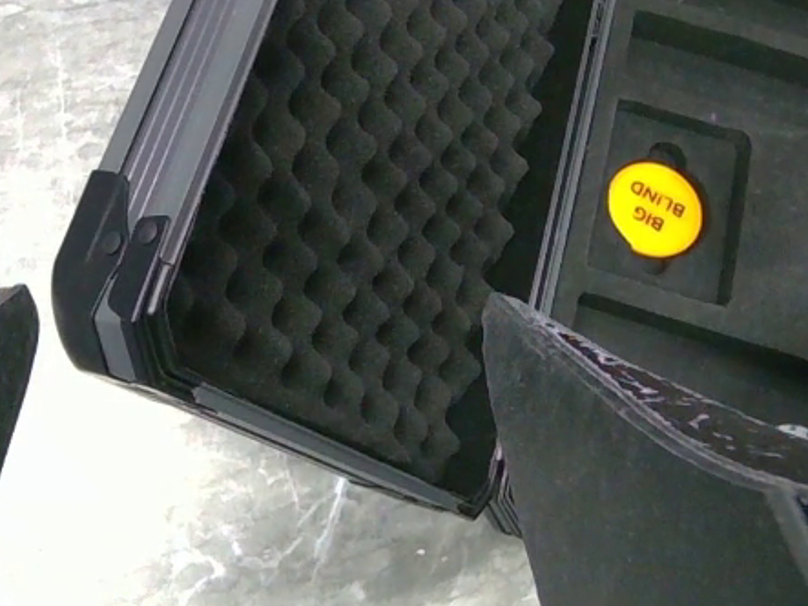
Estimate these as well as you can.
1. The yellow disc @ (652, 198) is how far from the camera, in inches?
Depth: 15.2 in.
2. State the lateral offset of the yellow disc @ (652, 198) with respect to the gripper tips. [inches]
For the yellow disc @ (652, 198): 7.2 in to the right.
